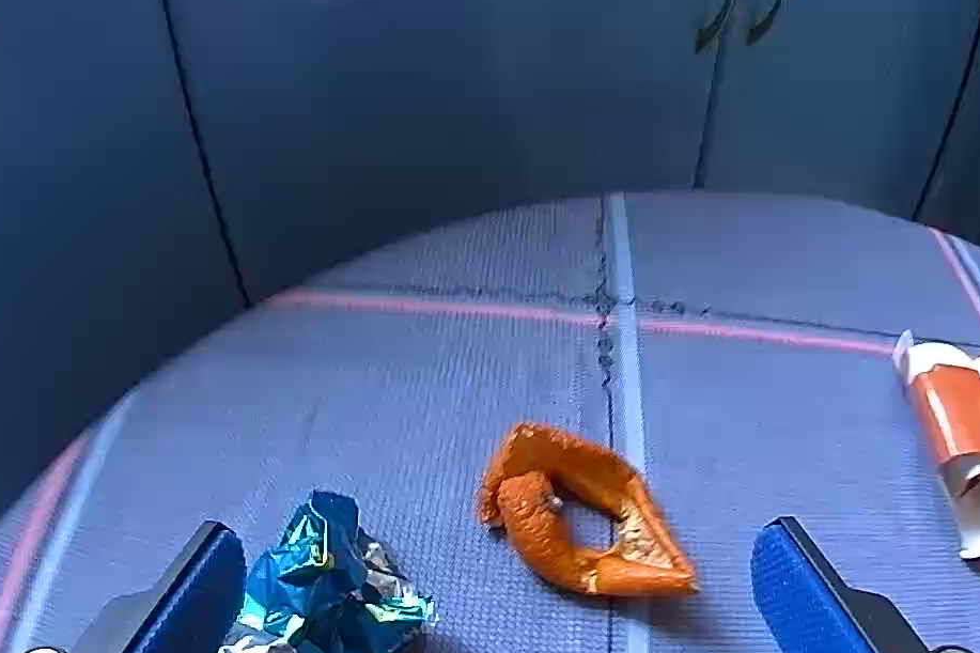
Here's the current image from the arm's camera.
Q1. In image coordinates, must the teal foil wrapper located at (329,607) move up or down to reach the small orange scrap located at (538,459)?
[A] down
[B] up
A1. [B] up

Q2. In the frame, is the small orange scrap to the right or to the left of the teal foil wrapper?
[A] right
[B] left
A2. [A] right

